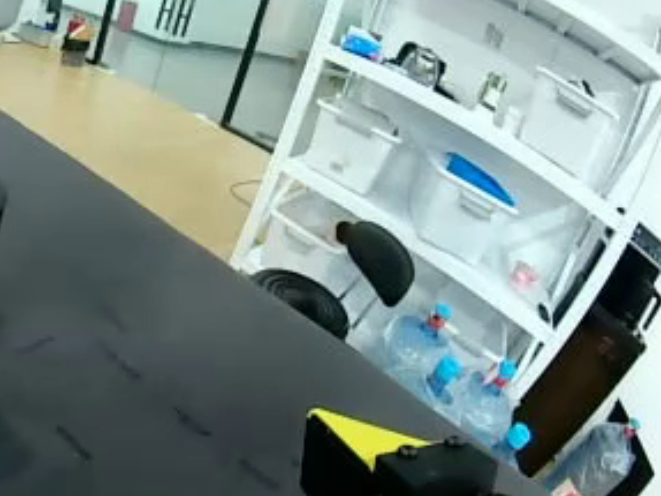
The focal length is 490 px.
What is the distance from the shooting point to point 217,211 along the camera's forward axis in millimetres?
2377

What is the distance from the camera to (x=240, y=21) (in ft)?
10.66

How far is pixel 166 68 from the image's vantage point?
3.54 meters

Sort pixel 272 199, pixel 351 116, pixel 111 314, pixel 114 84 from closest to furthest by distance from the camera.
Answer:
pixel 111 314 → pixel 351 116 → pixel 272 199 → pixel 114 84

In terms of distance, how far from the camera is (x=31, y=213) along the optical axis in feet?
1.47

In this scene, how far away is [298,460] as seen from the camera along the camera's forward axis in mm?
359

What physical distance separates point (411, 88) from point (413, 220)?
1.388 ft

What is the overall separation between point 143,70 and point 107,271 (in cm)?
370.9

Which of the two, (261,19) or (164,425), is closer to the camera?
(164,425)

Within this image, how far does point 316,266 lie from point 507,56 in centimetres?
109.6

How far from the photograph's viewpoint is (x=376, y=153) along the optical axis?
153.3 centimetres

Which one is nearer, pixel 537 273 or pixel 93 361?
pixel 93 361

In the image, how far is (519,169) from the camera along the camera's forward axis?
1.76 meters

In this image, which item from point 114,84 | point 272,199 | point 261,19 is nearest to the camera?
point 272,199

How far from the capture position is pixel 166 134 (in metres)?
2.96

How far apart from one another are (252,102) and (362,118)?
2.09 meters

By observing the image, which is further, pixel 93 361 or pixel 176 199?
pixel 176 199

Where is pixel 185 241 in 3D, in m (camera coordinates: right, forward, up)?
(-0.168, 0.546, 0.008)

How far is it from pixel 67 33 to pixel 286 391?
4.14 metres

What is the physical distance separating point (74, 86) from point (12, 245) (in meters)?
3.30

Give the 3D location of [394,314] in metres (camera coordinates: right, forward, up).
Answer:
(0.202, 1.468, -0.196)

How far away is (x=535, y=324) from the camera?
146.8 cm

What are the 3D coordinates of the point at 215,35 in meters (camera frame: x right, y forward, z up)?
(-0.769, 3.339, 1.590)
